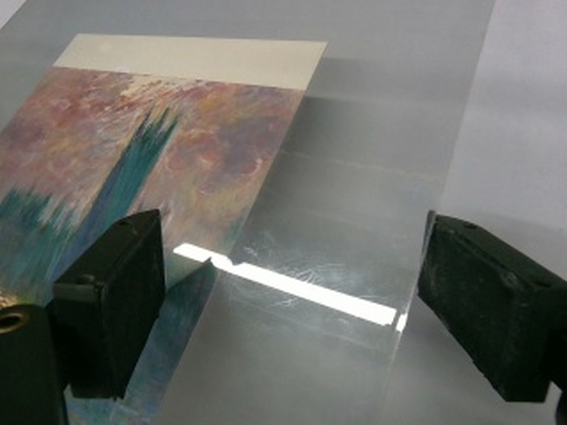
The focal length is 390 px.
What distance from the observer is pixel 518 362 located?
0.07m

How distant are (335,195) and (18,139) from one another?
0.13 m

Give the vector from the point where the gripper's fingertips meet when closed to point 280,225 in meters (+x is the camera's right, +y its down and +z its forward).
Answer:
(-0.003, -0.002, 0.014)

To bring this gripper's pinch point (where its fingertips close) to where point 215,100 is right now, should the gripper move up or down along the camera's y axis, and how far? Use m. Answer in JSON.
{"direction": "up", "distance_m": 0.045}

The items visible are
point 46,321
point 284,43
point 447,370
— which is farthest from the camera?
point 284,43

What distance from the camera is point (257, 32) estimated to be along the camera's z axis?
178 millimetres

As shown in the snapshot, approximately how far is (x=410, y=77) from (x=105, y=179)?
11.7cm

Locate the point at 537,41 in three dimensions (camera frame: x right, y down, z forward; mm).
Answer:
(87, -59, 136)

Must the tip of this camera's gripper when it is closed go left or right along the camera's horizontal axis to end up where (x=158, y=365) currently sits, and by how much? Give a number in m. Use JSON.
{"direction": "left", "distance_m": 0.029}

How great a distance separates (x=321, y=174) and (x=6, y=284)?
0.364 feet

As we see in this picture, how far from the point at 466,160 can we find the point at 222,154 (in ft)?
0.27

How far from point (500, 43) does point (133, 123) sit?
0.13m

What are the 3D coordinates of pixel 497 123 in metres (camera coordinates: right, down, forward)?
(0.071, -0.030, 0.133)

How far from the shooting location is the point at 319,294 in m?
0.11

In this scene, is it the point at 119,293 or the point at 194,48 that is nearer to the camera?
the point at 119,293

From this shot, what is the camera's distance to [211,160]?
120mm

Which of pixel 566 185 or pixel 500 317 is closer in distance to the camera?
pixel 500 317

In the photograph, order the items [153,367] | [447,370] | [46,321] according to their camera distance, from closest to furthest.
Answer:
[46,321], [153,367], [447,370]

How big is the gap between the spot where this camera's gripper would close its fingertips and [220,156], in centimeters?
3.3

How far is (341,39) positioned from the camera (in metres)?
0.16

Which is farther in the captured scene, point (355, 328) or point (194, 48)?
point (194, 48)

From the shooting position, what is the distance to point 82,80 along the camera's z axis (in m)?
0.16

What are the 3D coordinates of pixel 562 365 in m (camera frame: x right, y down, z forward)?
(0.046, 0.025, 0.066)

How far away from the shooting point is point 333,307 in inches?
4.13

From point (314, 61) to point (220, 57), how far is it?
0.04 meters

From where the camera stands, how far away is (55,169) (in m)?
0.14

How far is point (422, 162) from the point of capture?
136 mm
